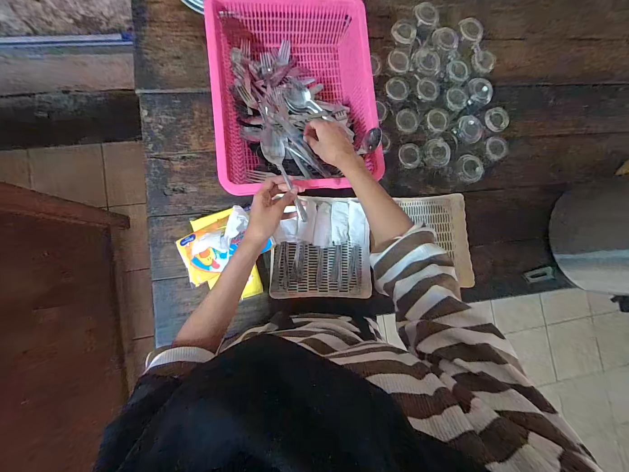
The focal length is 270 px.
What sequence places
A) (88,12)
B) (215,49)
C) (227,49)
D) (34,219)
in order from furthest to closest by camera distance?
(88,12) → (34,219) → (227,49) → (215,49)

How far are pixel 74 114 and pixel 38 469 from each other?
1397 mm

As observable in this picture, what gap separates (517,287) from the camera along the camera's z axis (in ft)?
2.188

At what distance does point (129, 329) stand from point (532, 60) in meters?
1.649

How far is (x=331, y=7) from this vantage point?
1.785 ft

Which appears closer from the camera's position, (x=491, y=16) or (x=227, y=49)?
(x=227, y=49)

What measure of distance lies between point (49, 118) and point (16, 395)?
1.262 meters

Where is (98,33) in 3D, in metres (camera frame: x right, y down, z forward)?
(-0.849, -0.796, 1.057)

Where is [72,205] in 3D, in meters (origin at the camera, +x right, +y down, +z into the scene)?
(-0.764, -0.095, 0.848)

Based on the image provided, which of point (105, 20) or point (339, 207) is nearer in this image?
point (339, 207)

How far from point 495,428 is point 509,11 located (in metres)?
1.001

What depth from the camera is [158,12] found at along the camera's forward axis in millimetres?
617

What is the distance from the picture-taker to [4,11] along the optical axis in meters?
0.935

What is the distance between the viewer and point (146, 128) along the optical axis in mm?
581

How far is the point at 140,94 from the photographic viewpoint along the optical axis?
59.2 centimetres

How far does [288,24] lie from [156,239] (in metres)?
0.530

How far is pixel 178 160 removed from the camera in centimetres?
59.1

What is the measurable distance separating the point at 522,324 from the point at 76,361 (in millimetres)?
1836

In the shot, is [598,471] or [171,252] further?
[171,252]

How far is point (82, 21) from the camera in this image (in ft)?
3.310

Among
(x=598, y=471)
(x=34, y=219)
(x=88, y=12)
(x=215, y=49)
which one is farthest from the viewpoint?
(x=88, y=12)

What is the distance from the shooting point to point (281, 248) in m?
0.575

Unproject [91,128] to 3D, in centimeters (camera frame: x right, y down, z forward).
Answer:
(-110.6, -53.4, 133.1)
